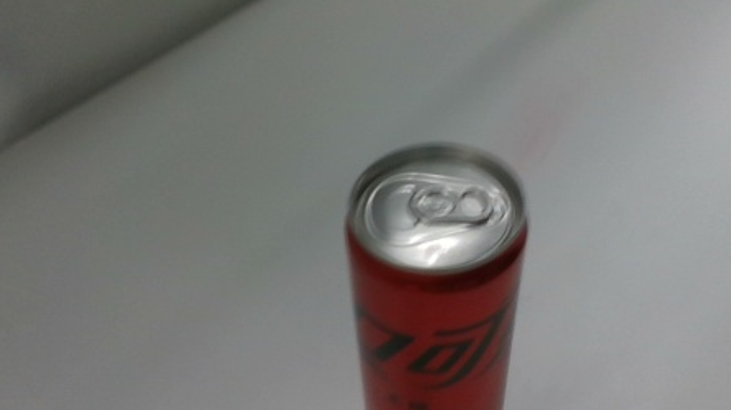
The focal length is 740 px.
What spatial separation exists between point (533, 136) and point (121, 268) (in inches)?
9.02

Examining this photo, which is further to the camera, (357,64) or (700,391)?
(357,64)

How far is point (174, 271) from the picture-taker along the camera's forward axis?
0.376 metres

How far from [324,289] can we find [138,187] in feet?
0.435

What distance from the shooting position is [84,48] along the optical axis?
483mm

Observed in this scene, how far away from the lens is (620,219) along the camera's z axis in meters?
0.363

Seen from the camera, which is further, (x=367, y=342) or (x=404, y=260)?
(x=367, y=342)

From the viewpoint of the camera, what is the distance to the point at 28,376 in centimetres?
34.5

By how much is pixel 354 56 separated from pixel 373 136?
0.073m

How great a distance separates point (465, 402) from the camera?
244 millimetres

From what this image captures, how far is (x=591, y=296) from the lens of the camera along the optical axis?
13.29 inches

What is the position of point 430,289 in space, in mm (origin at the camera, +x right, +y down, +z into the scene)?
(18, 23, 201)

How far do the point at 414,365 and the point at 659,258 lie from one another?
17.4 centimetres

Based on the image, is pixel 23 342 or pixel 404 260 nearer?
pixel 404 260

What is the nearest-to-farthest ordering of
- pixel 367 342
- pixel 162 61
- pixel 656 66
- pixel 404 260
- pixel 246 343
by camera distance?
pixel 404 260
pixel 367 342
pixel 246 343
pixel 656 66
pixel 162 61

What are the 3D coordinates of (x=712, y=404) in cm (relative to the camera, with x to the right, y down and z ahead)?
(14.2, 8.2, 29.7)

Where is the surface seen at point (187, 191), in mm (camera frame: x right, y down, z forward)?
(-98, -7, 411)

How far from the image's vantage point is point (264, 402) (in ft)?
1.059

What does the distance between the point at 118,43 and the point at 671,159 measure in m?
0.353

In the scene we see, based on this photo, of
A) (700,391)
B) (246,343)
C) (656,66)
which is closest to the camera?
(700,391)

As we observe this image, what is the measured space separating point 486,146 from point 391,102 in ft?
0.218

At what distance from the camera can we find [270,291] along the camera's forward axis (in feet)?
1.184

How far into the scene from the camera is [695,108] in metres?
0.404
